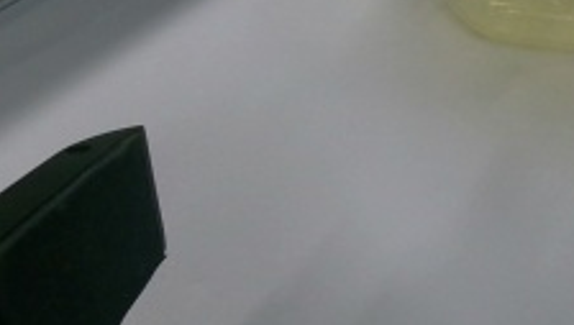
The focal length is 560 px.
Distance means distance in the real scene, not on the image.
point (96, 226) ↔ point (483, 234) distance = 10 cm
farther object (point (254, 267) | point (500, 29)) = point (500, 29)
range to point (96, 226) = 8 cm
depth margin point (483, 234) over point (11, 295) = 7 cm
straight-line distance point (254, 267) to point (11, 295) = 8 cm
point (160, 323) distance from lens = 14 cm
